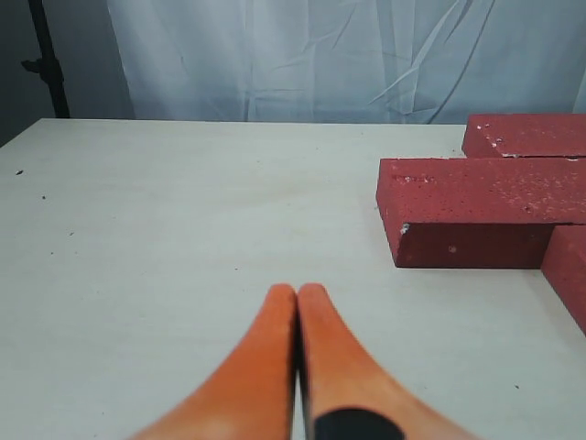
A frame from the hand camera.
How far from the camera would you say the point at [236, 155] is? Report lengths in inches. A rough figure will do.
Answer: Approx. 23 in.
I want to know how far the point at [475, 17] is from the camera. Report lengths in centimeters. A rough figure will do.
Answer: Approx. 62 cm.
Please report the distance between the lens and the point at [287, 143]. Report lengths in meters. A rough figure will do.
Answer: Approx. 0.62 m.
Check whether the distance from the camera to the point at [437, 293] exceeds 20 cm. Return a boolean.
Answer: True
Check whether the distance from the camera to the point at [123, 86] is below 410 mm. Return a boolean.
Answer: False
